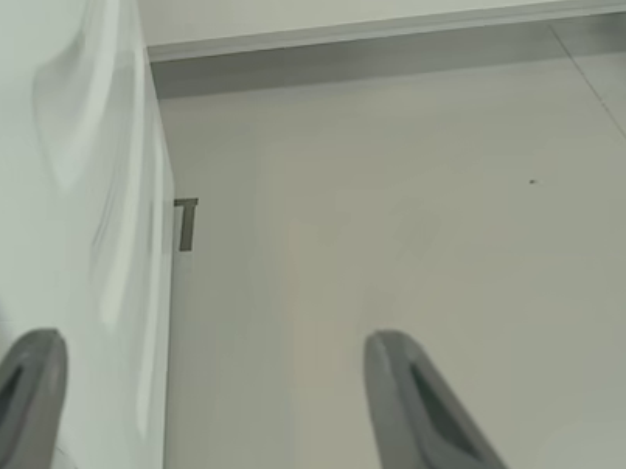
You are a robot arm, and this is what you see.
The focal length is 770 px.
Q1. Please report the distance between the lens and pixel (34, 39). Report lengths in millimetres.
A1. 337

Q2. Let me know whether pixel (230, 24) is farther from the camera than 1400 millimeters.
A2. No.

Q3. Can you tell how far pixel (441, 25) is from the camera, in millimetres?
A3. 866

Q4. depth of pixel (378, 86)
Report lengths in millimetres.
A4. 940

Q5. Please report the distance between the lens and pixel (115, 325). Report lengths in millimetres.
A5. 421

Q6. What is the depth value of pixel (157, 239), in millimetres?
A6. 633

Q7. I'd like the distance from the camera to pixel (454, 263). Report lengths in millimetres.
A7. 674

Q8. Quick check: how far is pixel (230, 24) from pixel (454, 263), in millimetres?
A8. 357

